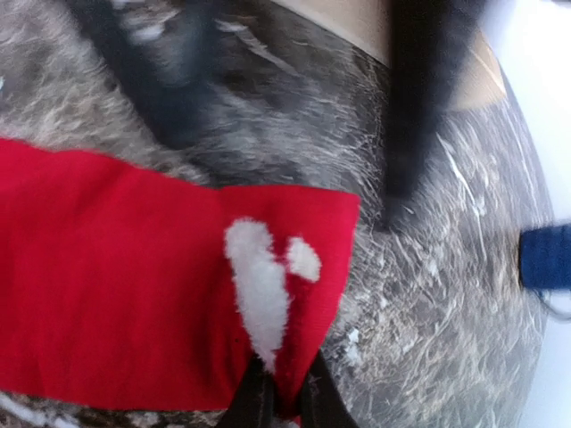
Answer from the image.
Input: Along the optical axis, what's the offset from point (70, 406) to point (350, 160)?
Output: roughly 0.066 metres
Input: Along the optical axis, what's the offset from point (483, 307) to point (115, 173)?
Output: roughly -0.134 metres
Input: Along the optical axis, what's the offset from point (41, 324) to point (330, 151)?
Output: roughly 0.062 metres
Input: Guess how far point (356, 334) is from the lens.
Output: roughly 0.130 metres
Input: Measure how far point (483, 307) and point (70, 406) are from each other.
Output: roughly 0.284 metres
